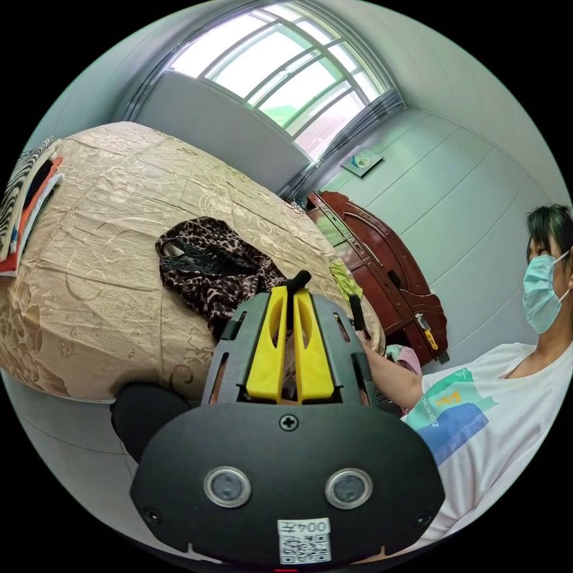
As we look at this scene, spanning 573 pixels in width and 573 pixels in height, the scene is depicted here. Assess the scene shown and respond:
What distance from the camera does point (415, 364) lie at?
3.455 feet

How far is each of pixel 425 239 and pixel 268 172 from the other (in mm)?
2511

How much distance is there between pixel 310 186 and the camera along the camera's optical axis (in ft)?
9.29

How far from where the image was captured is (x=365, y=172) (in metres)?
2.10

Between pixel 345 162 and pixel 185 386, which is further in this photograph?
pixel 345 162

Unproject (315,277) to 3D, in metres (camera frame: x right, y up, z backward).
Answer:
(0.185, 0.093, -1.163)

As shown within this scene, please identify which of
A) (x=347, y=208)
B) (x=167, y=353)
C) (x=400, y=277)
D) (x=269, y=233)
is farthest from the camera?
(x=347, y=208)

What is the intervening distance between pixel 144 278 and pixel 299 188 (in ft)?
10.32

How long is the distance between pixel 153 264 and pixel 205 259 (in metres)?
0.17

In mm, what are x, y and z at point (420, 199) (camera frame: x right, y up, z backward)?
(1631, 1133, -1514)

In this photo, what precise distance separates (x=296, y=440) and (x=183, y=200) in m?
0.87

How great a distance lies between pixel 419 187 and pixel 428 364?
6.888ft

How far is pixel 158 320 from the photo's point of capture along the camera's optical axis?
30.0 cm

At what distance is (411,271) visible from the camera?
149.5cm

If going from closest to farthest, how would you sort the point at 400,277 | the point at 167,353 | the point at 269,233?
1. the point at 167,353
2. the point at 269,233
3. the point at 400,277

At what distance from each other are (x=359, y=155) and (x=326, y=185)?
2.723ft

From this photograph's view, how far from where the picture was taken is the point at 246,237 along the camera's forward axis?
32.24 inches

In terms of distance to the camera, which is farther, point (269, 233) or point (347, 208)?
point (347, 208)

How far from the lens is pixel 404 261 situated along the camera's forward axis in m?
1.55

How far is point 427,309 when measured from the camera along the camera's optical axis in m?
1.30

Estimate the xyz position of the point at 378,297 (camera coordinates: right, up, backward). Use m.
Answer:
(0.865, -0.061, -1.486)

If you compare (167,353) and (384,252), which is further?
(384,252)

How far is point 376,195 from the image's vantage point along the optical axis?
196.6 cm
